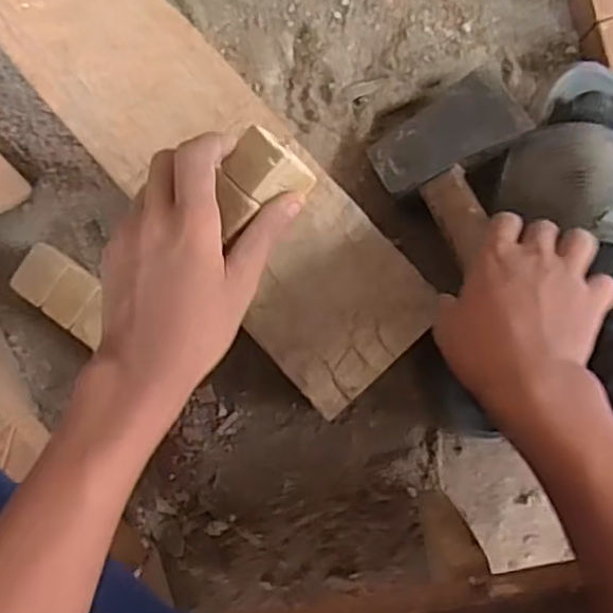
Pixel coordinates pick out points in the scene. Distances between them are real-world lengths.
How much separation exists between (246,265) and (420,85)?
0.264m

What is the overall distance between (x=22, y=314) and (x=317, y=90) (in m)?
0.294

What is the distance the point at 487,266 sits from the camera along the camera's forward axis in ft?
1.289

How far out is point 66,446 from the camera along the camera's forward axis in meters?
0.316

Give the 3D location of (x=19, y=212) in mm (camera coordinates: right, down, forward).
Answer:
(-228, -74, 548)

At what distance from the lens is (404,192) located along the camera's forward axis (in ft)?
1.668

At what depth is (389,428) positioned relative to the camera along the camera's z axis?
1.768 feet

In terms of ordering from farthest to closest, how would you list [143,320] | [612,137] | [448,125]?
[448,125]
[612,137]
[143,320]

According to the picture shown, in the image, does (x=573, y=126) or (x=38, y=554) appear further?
(x=573, y=126)

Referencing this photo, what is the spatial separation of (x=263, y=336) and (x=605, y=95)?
27.6cm

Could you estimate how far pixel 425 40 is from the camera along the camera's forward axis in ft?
1.799

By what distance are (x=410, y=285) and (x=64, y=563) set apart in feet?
0.921

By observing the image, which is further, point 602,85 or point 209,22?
point 209,22

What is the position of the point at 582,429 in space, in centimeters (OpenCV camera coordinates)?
(12.2, 5.4, 32.3)

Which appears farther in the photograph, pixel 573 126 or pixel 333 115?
pixel 333 115

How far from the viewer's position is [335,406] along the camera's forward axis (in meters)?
0.482

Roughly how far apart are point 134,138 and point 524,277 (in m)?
0.277

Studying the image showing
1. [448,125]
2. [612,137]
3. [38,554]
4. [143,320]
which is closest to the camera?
[38,554]

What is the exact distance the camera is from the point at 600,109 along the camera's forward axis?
0.471 metres

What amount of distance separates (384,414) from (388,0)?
0.321 metres

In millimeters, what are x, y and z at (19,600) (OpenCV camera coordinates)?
(-114, 117, 277)

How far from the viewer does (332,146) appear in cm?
55.4

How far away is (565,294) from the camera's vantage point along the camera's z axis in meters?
0.387
